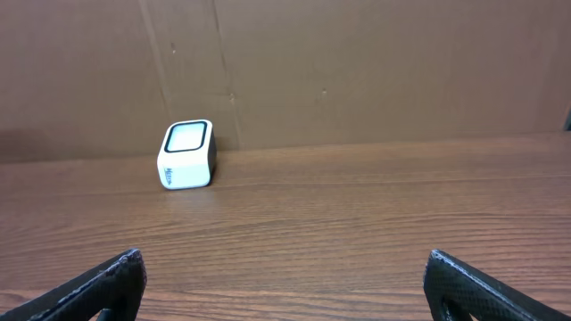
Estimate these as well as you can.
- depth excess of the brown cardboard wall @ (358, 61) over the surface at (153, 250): 167 mm.
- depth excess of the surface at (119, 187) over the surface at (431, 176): 80 mm.
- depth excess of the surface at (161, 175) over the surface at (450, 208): 108 mm.
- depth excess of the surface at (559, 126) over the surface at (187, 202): 88 mm.
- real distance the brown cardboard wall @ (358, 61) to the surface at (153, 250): 467 mm.
